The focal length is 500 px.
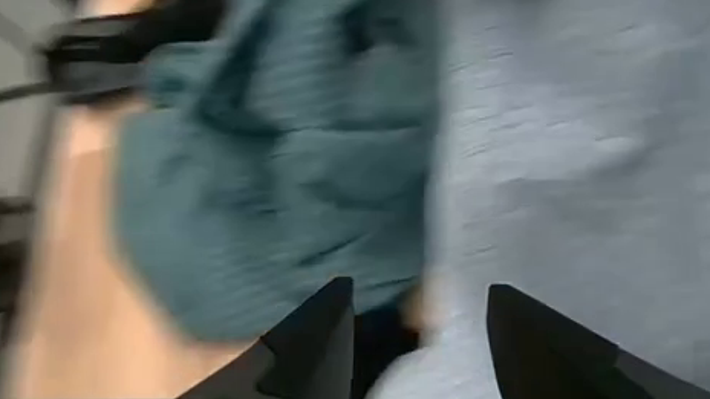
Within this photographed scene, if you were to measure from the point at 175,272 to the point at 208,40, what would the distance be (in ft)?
0.742

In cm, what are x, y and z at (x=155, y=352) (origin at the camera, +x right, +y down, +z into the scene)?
(-12.7, 9.8, 31.8)

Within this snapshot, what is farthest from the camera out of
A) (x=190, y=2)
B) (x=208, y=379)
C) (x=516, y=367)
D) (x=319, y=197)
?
(x=190, y=2)

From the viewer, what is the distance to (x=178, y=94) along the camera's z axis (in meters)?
0.381

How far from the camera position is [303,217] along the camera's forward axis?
0.286 meters

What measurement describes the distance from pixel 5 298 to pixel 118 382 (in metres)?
0.099

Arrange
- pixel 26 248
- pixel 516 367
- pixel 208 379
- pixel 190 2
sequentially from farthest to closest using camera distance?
pixel 190 2, pixel 26 248, pixel 516 367, pixel 208 379

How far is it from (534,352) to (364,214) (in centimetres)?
20.5

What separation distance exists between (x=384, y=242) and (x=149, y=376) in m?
0.171

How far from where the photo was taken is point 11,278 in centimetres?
33.9

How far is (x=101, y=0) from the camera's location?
551 mm

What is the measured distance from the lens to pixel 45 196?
0.408 metres

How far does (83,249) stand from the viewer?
1.219ft

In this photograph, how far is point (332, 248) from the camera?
0.281 meters

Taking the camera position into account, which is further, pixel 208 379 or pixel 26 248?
pixel 26 248

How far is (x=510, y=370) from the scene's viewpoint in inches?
3.49

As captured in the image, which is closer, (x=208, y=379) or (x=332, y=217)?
(x=208, y=379)

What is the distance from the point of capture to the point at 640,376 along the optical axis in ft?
0.208

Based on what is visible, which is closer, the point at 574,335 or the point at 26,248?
the point at 574,335

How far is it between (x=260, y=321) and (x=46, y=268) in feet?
0.617

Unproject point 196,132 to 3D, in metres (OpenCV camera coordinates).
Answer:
(-0.102, -0.043, 0.328)

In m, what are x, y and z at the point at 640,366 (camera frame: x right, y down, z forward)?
(0.040, 0.023, 0.067)

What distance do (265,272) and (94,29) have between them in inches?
13.05
